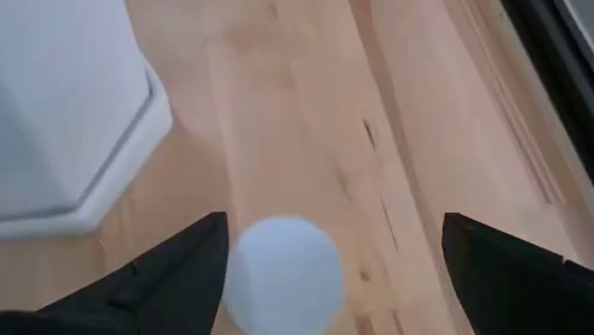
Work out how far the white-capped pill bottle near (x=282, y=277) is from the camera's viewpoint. about 107mm
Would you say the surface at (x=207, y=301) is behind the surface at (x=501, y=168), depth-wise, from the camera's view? no
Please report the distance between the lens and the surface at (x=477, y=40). about 218mm
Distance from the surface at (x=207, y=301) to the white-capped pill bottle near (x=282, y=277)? about 25mm
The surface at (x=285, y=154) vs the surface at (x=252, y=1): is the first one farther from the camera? no
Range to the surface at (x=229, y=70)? about 208mm
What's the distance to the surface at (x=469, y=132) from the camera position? about 198mm
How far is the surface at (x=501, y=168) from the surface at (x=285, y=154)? about 108mm
